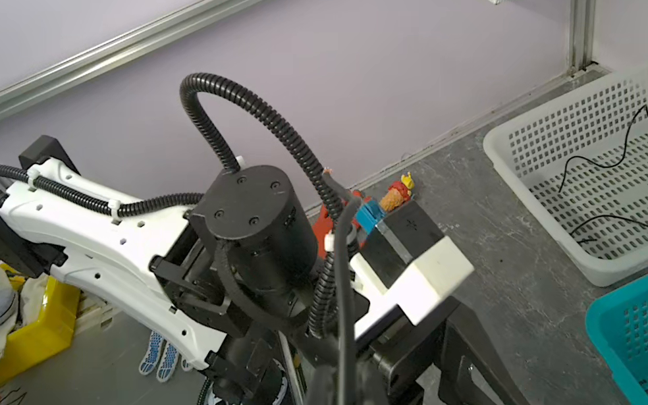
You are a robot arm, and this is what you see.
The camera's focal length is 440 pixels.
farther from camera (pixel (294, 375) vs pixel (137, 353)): pixel (137, 353)
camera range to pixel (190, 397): 69 cm
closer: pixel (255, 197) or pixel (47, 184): pixel (255, 197)
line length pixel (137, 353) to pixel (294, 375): 41 cm
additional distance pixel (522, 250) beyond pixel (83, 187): 22 cm
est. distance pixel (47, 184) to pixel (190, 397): 39 cm
